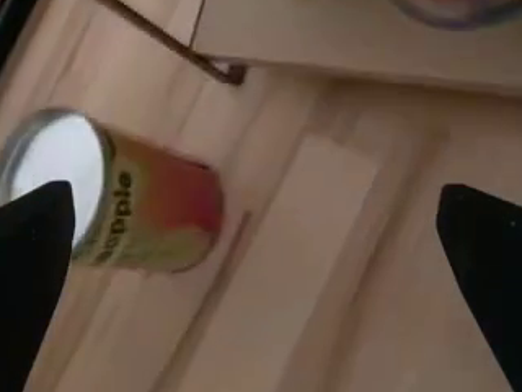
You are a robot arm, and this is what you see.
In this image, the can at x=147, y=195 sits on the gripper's left.
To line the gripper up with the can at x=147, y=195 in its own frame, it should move 4.2 cm to the left and 5.4 cm down.
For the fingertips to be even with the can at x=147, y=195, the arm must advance 11.0 cm.
